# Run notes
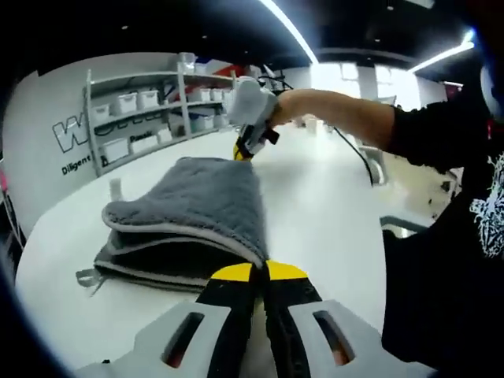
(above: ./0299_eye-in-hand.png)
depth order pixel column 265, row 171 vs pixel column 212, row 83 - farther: pixel column 212, row 83
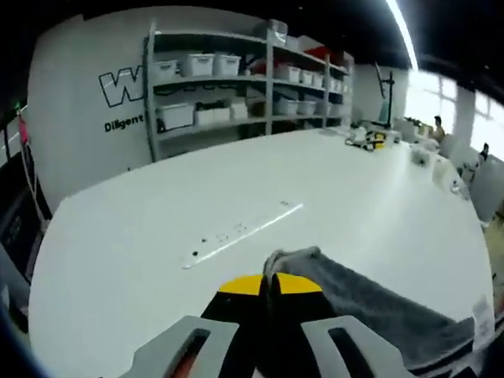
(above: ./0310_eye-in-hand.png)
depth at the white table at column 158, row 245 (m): 0.3
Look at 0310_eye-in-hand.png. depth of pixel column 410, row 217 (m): 0.3
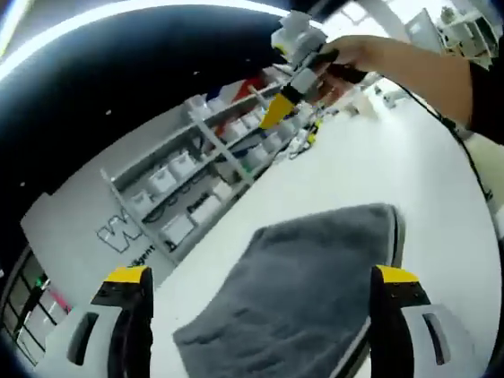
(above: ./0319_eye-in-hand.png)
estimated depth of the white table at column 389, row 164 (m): 0.3
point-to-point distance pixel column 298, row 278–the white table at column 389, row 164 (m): 0.3
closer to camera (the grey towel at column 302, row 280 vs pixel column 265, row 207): grey towel at column 302, row 280
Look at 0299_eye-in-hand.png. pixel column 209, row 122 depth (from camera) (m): 3.0
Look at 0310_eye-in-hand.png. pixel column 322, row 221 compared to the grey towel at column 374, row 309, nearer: grey towel at column 374, row 309
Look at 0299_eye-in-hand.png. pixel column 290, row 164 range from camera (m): 0.4
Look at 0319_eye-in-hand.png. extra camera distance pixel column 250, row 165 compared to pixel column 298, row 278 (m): 3.0
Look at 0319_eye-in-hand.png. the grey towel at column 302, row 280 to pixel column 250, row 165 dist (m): 3.1
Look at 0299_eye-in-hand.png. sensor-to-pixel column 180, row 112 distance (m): 2.8
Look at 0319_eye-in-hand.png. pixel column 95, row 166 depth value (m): 2.1
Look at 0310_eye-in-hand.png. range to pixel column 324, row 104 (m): 3.0
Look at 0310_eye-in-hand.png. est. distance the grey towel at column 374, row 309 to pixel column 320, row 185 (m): 0.4
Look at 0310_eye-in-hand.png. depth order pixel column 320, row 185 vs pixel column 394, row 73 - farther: pixel column 394, row 73
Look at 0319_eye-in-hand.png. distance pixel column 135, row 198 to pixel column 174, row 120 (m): 1.8
